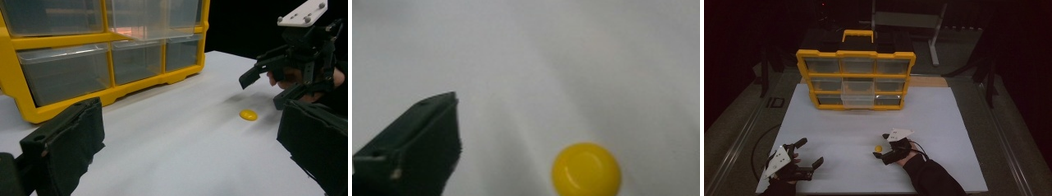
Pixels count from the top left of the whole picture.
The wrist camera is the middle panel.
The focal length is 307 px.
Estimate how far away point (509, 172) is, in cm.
13.4
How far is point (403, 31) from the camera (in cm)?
19.2
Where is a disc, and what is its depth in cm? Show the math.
Pixel: (586, 175)
Edges: (551, 176), (620, 176)
Apparent span = 620 − 551 = 69 px
Physical span ≈ 2.9 cm
Distance = focal length × physical span ÷ apparent span = 307 × 2.9 ÷ 69 = 12.9 cm
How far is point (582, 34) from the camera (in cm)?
18.4
